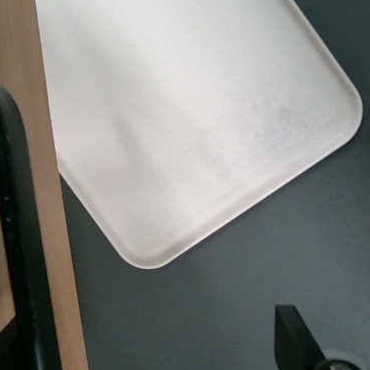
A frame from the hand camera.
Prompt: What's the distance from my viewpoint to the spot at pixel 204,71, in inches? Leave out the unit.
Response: 14.3

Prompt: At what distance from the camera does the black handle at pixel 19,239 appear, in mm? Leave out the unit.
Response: 118

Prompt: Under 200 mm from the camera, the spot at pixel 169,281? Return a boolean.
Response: false

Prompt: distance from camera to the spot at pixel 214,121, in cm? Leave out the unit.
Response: 36.9

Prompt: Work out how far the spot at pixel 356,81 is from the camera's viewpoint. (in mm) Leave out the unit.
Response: 347

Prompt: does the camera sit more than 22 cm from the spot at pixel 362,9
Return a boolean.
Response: true

